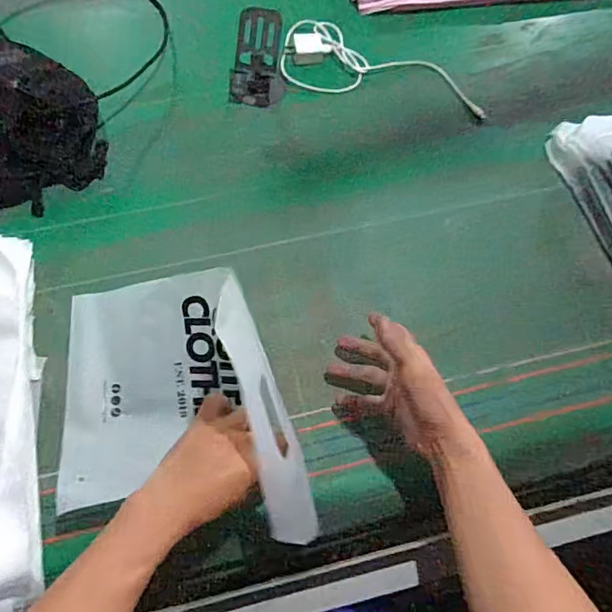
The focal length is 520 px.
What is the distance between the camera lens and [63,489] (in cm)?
49.0

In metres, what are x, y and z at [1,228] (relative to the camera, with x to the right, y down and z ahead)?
(-0.393, -0.101, 0.640)

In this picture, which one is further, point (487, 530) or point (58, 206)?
point (58, 206)

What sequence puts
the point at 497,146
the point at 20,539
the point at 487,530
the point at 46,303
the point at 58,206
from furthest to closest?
the point at 497,146 → the point at 58,206 → the point at 46,303 → the point at 20,539 → the point at 487,530

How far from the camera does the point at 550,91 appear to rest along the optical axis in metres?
0.804

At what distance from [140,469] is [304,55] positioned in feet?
2.040

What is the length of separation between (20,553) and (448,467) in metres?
0.399

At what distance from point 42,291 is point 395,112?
54.4cm

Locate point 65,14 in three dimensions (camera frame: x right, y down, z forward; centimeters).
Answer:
(-38.7, -47.0, 80.1)

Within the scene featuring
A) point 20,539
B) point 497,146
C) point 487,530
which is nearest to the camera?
point 487,530

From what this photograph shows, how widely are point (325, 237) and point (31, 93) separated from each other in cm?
44.6

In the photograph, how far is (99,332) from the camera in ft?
1.909

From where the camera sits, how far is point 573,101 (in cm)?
79.2

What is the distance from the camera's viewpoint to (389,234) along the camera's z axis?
68.1 centimetres

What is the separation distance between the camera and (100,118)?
0.702 metres

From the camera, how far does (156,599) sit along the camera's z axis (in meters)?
0.425

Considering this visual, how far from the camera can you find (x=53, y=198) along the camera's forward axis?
0.670 meters

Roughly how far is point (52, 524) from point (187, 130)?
0.533 meters

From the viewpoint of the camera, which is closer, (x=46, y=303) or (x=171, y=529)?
(x=171, y=529)

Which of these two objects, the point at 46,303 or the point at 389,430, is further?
the point at 46,303

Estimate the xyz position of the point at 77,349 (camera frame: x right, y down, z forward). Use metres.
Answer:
(-0.263, 0.050, 0.576)

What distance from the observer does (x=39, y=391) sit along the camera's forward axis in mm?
554

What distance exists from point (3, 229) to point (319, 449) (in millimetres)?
484
